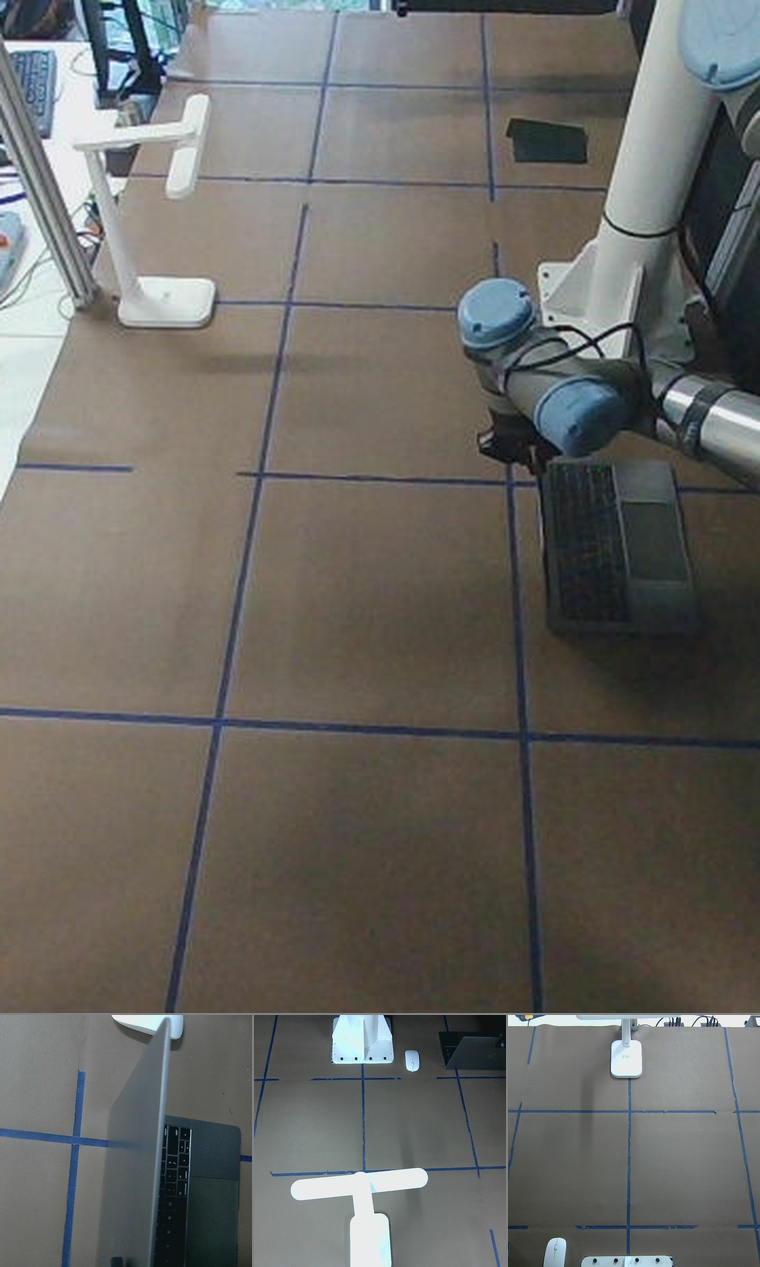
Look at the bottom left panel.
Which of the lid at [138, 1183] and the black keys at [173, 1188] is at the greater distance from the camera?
the black keys
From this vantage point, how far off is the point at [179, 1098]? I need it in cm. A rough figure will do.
36 cm
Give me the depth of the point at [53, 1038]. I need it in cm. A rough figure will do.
31 cm
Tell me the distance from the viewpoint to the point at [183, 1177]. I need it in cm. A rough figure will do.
34 cm
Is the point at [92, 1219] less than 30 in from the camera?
yes
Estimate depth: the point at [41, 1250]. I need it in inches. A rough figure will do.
11 in
